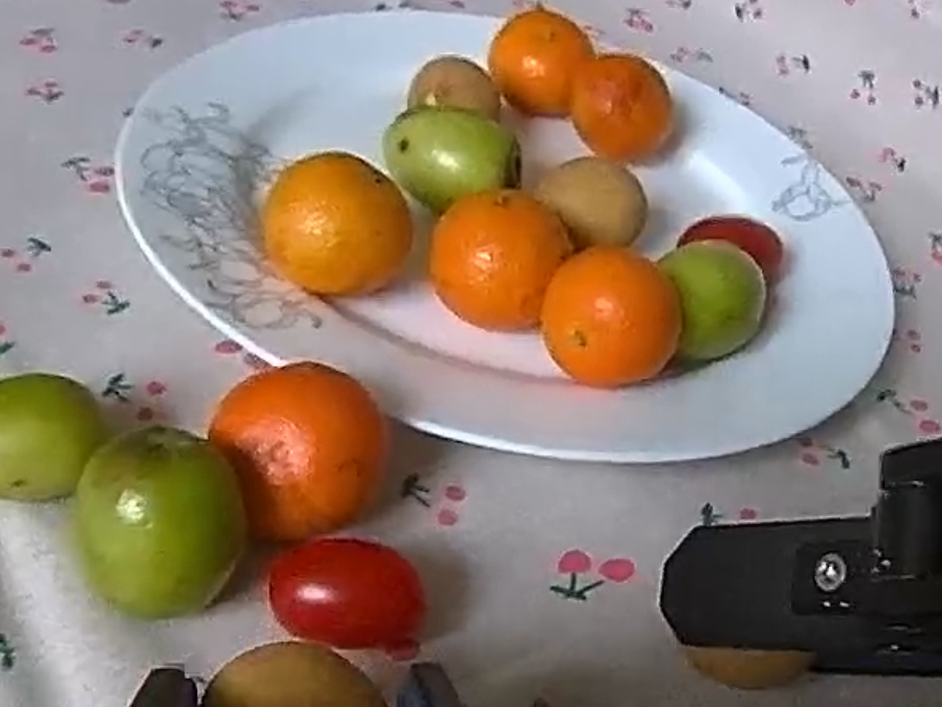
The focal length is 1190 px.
Which sits in front relative to the camera, the green fruit located at <159, 505> or the plate?
The green fruit.

need width of the green fruit located at <159, 505>
2.9 cm.

Estimate how far the plate located at <274, 96> lies from the green fruit located at <159, 505> in the physical scene.
17.8 cm.

